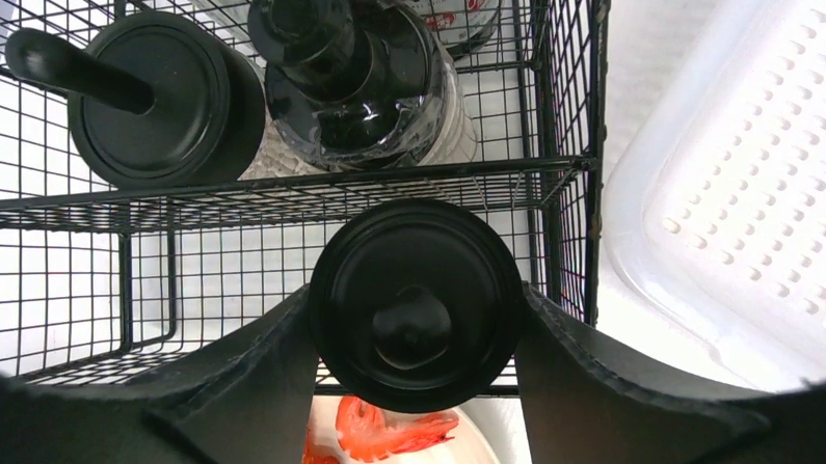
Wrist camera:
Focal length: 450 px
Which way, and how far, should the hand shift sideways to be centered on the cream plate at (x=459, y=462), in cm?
right 2.4
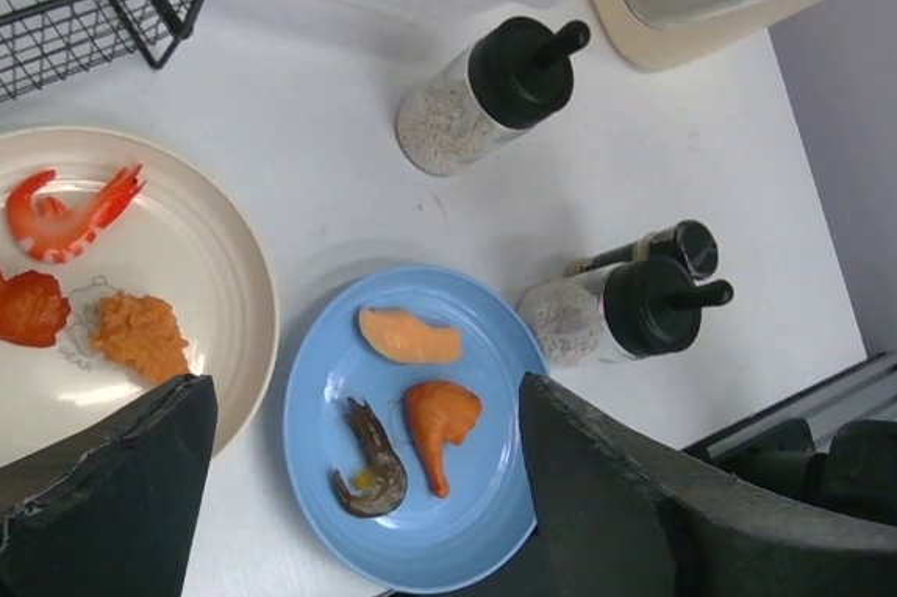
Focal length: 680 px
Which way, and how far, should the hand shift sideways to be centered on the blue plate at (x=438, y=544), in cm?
right 4.3
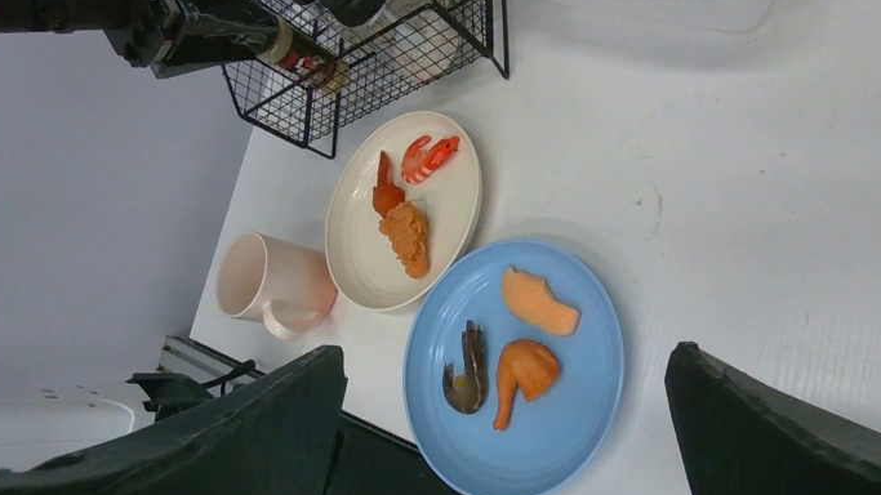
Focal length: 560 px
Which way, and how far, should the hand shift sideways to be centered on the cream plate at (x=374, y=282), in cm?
left 13.3
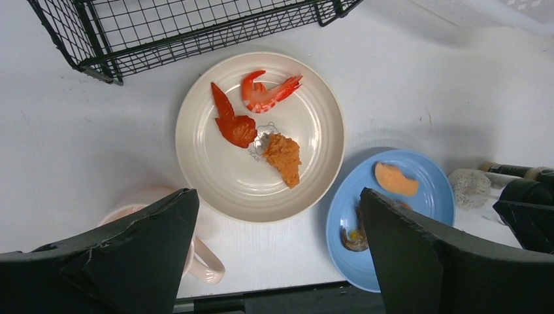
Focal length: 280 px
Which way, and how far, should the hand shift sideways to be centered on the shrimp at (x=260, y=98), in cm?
left 2.4
